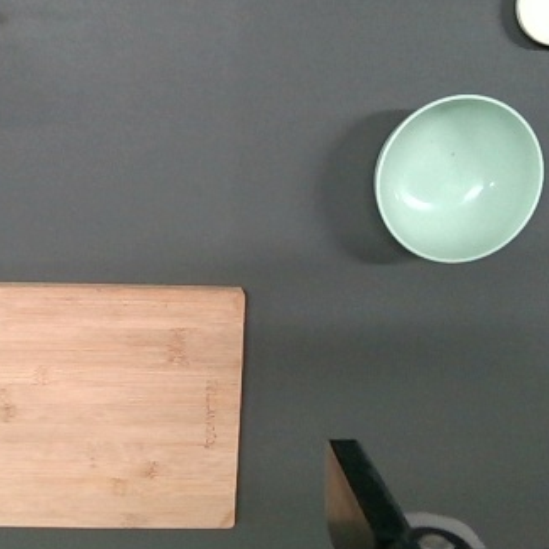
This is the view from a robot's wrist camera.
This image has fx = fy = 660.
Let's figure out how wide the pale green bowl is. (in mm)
134 mm

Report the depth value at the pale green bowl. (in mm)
560 mm

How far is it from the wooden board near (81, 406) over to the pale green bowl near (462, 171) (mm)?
395 mm

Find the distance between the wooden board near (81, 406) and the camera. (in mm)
598 mm

